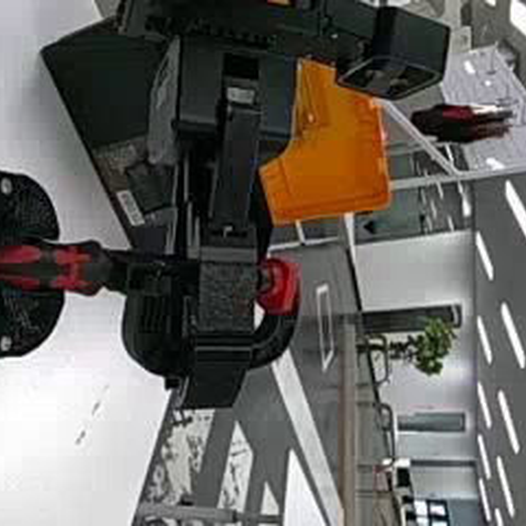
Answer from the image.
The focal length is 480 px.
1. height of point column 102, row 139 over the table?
30 mm
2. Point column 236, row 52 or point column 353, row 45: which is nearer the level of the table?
Point column 236, row 52
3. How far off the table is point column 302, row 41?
291 mm
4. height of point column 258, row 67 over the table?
271 mm
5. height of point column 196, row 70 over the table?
248 mm
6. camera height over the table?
325 mm
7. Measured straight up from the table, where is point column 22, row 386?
0 mm
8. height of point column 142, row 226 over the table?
29 mm
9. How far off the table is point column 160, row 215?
67 mm
